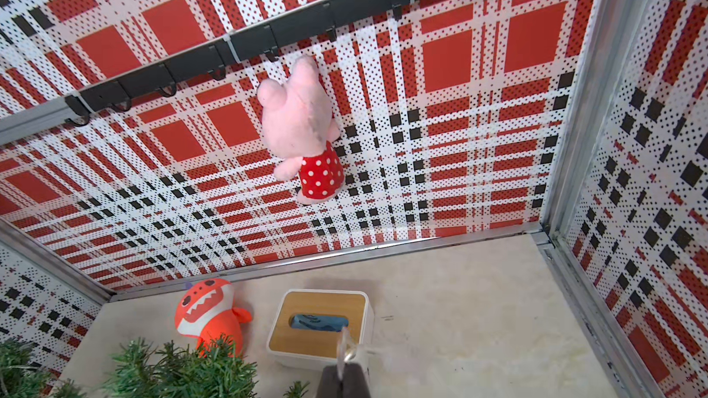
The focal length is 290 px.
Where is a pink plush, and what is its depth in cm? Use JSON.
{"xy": [300, 126], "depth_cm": 40.3}
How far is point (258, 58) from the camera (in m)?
0.436
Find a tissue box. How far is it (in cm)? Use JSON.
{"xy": [300, 347], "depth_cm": 51.0}
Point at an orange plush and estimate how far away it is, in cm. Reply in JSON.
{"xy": [208, 319], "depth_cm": 58.7}
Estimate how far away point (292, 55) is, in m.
0.433
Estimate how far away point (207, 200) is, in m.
0.647
